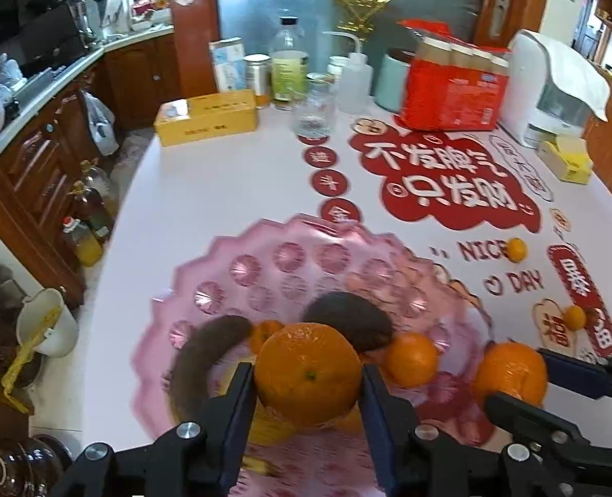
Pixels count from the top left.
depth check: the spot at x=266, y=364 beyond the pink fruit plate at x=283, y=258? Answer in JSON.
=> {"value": false}
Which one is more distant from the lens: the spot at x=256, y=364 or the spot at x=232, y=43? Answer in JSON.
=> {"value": "spot at x=232, y=43"}
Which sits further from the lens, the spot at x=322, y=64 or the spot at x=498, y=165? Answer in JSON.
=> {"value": "spot at x=322, y=64"}
